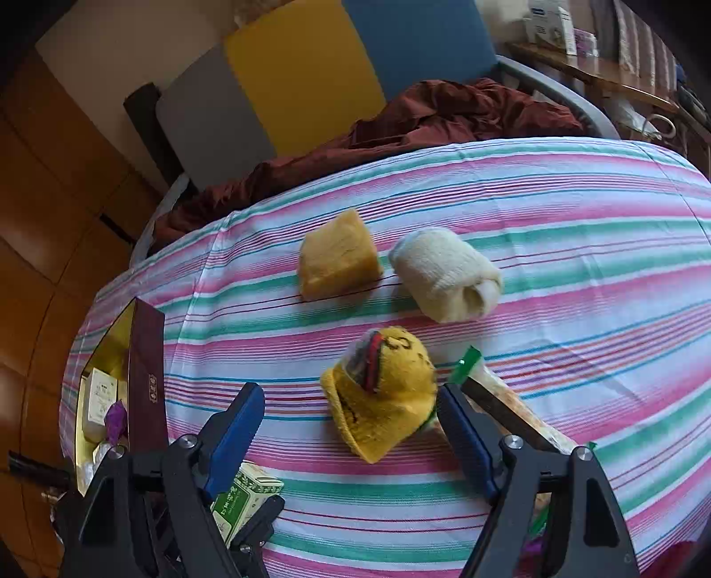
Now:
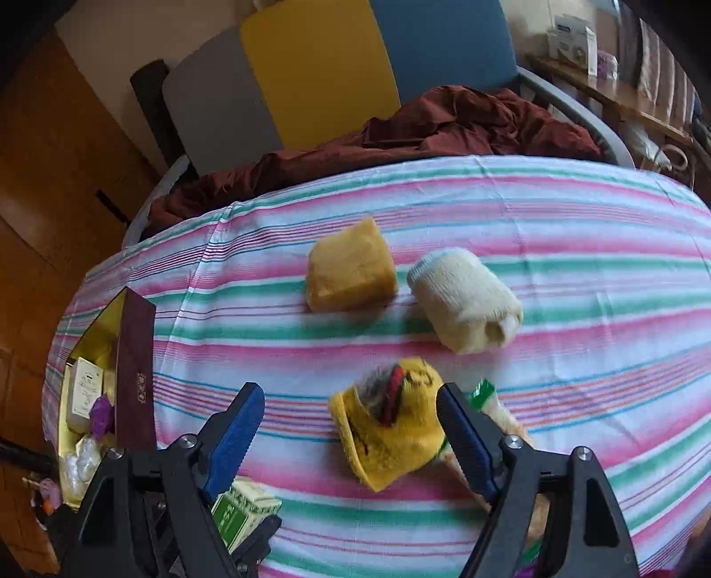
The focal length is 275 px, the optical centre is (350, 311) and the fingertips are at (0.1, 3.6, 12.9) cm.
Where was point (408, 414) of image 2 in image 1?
[389, 378]
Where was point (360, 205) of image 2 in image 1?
[347, 201]
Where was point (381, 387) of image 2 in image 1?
[362, 355]
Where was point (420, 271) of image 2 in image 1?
[399, 251]
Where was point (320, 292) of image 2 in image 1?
[310, 280]
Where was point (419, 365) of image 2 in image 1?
[398, 331]
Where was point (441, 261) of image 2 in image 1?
[418, 238]
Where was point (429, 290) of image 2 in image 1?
[408, 266]
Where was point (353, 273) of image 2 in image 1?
[338, 259]
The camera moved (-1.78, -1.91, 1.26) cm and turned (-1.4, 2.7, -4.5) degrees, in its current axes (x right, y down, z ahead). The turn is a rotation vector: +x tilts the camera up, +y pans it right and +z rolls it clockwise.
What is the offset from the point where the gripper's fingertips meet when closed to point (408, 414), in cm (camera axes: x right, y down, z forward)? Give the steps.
Same point in image 1: (389, 378)
Lens distortion: too large to triangulate
Depth ≈ 12.9 cm
Right of the camera ≈ 2.9 cm
Down from the camera ≈ 5.2 cm
From the fingertips = (right, down, depth) − fingertips = (2.9, 5.2, 12.9) − (0.1, 3.6, 12.9) = (2.8, 1.6, 0.0) cm
Is that point where the fingertips would close? maybe
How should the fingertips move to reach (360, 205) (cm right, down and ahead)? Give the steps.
Same point in image 1: (347, 201)
Lens distortion: small
Without the rotation = (347, 201) rotated by (1.4, -2.7, 4.5) degrees = (343, 193)
Parallax in x = 343 − 360 = -17 px
Pixels from centre = 343 − 350 = -7 px
Depth = (focal length × move right − pixels from centre × move ahead) ÷ parallax = (275 × (-1.78) − (-7) × 1.26) ÷ (-17) = (-489.5 − (-8.82)) ÷ (-17) = -480.68 ÷ (-17) = 28.3 cm
Right of the camera ≈ 1.1 cm
Down from the camera ≈ -11.5 cm
From the fingertips = (right, down, depth) − fingertips = (1.1, -11.5, 28.3) − (0.1, 3.6, 12.9) = (1.0, -15.1, 15.4) cm
Is that point where the fingertips would close? no
